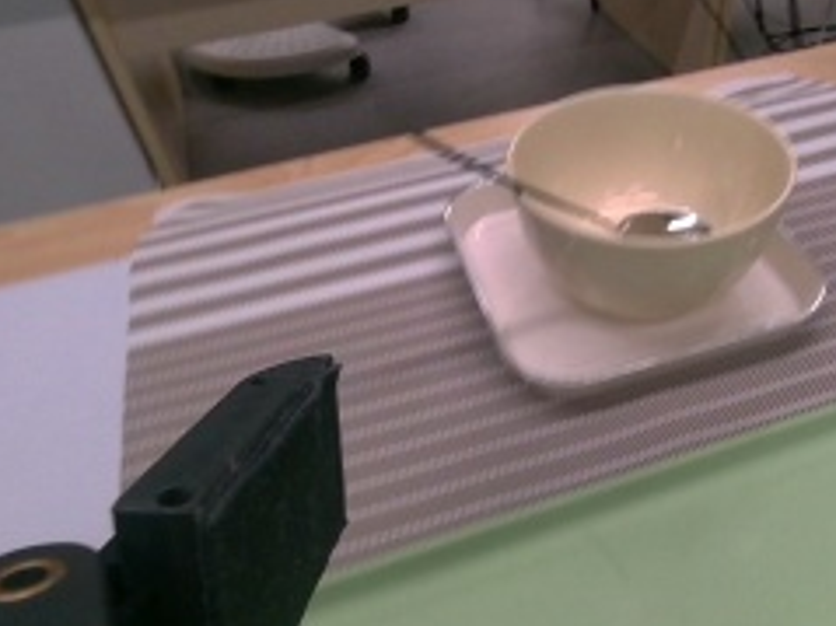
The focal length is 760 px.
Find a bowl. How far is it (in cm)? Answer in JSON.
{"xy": [631, 148], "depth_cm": 36.8}
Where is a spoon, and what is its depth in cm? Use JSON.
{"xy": [673, 218], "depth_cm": 37.1}
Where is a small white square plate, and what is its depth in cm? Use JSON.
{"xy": [578, 351], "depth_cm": 33.2}
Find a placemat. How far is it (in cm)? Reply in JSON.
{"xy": [299, 271], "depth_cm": 38.4}
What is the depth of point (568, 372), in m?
0.323
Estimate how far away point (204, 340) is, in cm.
35.2
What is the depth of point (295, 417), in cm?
8.1
